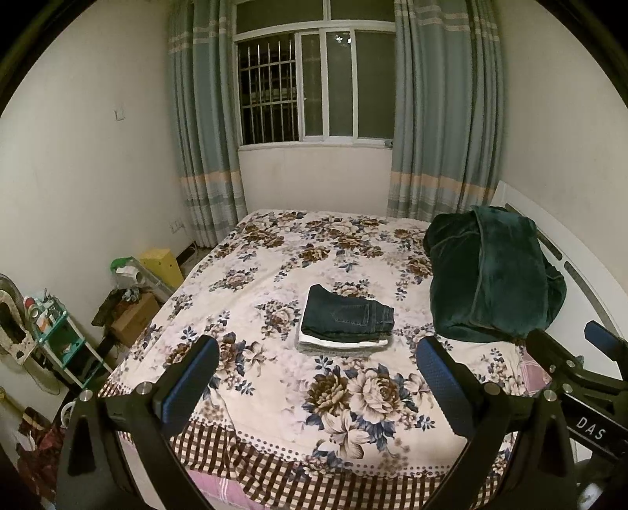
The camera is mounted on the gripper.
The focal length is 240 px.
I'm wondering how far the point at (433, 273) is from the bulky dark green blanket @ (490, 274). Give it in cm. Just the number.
30.5

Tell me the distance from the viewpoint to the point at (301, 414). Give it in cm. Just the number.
63.9

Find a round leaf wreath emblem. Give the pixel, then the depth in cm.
not in frame

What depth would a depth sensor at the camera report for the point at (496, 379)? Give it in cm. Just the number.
65.6

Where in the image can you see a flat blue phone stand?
not visible

